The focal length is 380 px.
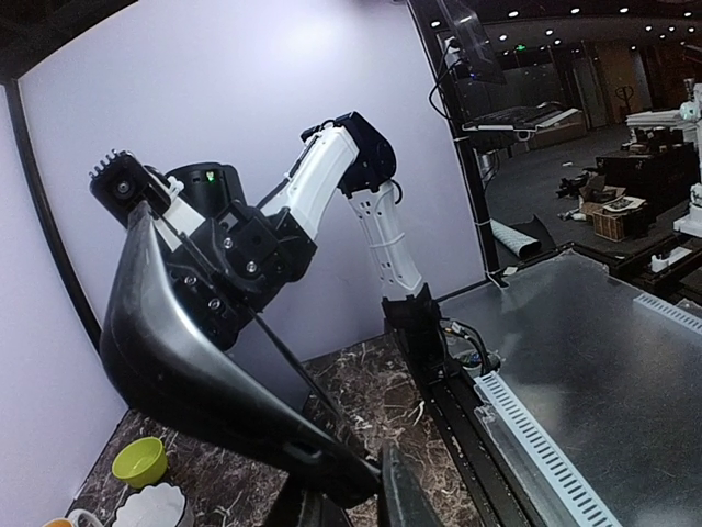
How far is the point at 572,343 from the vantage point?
1.831 ft

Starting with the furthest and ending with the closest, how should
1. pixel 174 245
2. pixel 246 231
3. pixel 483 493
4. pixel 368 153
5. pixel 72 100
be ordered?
pixel 72 100 > pixel 368 153 > pixel 483 493 > pixel 246 231 > pixel 174 245

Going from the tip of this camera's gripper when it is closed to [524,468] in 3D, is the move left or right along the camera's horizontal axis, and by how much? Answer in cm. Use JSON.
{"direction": "right", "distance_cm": 22.0}

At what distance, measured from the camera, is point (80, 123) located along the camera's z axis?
0.71m

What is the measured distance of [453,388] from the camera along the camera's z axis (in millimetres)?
574

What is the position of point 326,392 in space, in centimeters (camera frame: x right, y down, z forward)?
(-3.0, 24.3, 68.9)

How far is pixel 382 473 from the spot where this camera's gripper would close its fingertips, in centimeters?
2.0

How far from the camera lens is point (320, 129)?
49.8 cm

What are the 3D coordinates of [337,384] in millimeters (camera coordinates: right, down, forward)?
(-10, 231, 701)

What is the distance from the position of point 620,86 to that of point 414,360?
650.1 cm

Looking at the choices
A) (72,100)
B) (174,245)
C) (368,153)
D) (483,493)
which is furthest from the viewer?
(72,100)

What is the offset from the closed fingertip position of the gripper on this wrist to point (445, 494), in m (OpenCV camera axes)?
(0.124, 0.225, 0.296)

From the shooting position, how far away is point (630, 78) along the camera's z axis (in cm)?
438.7

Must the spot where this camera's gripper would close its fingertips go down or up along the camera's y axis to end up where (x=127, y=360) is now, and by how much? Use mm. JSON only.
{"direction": "up", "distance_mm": 40}

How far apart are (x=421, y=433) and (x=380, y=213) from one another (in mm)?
332

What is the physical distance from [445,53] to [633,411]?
2.537 feet

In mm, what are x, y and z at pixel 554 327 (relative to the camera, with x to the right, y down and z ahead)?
(394, 117, 618)

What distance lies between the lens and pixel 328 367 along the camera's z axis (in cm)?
77.4

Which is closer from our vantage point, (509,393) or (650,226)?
(509,393)

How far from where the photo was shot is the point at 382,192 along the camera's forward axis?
547mm

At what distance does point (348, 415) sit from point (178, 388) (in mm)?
602

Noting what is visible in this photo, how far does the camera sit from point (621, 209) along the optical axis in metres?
2.49

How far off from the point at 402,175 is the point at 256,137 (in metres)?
0.33

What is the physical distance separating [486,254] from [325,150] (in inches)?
22.38

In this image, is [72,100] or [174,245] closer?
[174,245]

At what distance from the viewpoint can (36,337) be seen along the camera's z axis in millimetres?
634

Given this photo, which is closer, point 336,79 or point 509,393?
point 509,393
